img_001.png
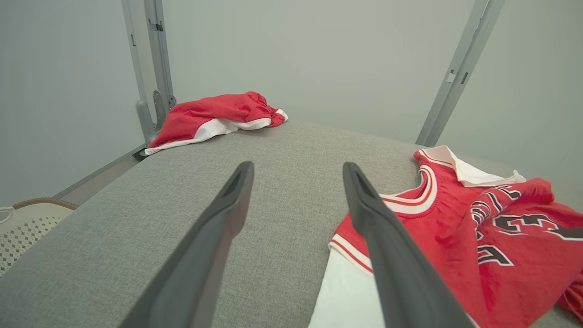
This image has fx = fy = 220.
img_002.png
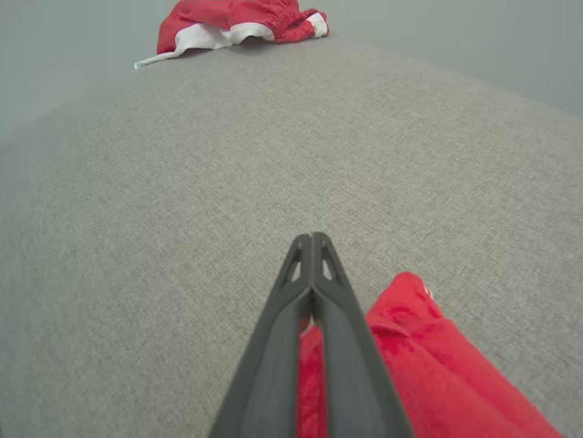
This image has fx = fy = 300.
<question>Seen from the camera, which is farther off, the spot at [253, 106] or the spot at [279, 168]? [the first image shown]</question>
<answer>the spot at [253, 106]</answer>
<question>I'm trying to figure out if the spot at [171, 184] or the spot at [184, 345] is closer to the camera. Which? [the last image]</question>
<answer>the spot at [184, 345]</answer>
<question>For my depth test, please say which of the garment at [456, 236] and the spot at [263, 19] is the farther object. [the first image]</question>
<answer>the spot at [263, 19]</answer>
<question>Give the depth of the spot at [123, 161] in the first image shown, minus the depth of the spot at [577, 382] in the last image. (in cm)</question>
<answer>59.4 cm</answer>
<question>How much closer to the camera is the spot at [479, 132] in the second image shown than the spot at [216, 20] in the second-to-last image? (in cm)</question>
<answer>45.1 cm</answer>
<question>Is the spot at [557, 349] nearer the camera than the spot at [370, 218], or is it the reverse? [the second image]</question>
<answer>the spot at [557, 349]</answer>
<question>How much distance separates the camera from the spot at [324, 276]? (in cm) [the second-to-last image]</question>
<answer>roughly 19.9 cm</answer>
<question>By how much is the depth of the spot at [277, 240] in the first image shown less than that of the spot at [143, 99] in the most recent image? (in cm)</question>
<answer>8.7 cm</answer>
